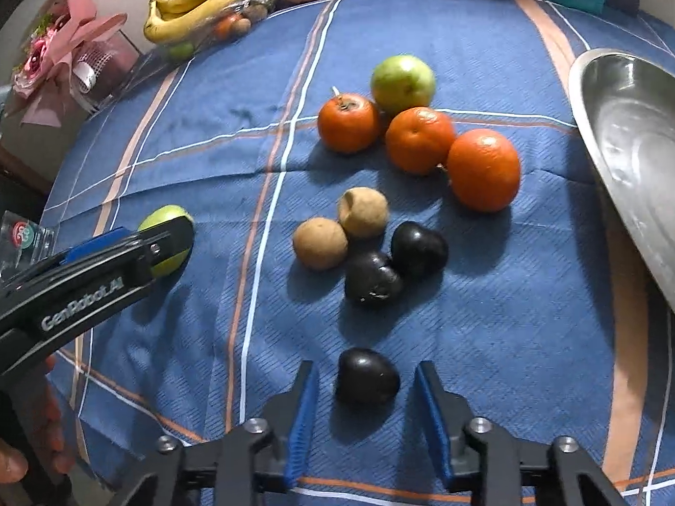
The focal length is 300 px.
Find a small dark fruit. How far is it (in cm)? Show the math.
Position in the image: (369, 380)
Edges: (337, 374), (399, 380)
Span in pixels = sqrt((399 - 337)**2 + (380 - 374)**2) = 62 px
Actual span ~ 2.6 cm
Distance = focal length * actual span / span in pixels = 300 * 2.6 / 62 = 12.6 cm
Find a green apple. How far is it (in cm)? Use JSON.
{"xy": [402, 82], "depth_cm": 12.6}
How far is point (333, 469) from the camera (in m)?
0.126
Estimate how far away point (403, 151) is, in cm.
13.3
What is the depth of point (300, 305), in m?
0.148
